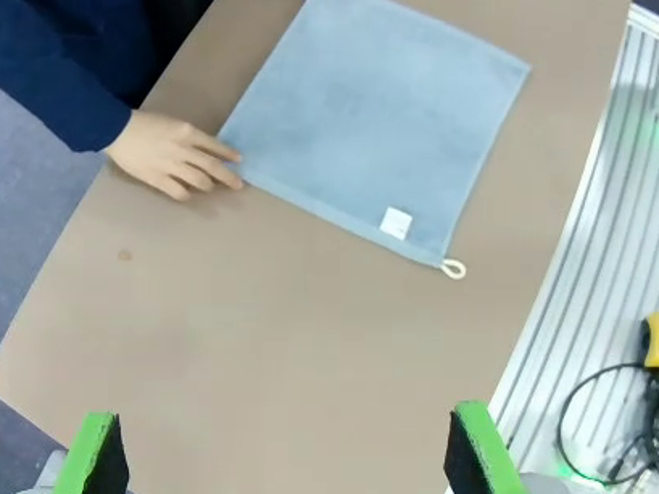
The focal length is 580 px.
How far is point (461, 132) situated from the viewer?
2.513 ft

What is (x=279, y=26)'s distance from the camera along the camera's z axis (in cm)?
82.3

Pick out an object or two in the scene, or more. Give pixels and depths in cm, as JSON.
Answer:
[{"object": "towel", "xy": [377, 124], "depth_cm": 77.2}, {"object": "white tag", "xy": [397, 221], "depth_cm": 73.4}]

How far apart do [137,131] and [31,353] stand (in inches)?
12.92

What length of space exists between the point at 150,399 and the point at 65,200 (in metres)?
1.256

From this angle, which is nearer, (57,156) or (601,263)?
(601,263)

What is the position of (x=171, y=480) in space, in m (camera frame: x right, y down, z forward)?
(-0.189, 0.285, 0.656)

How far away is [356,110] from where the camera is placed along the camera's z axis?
0.778 m

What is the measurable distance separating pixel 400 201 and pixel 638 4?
1787mm

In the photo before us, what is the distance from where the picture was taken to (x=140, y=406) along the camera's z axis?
2.232ft

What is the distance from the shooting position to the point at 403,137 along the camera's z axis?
30.16 inches

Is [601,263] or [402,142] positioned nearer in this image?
[402,142]

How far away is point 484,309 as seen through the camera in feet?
2.300

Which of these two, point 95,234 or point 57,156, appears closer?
point 95,234

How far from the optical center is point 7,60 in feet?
1.850

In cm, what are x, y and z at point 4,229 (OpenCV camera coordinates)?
(-105.7, -6.3, 170.5)

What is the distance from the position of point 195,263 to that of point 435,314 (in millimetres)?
306

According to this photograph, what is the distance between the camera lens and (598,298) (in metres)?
0.843
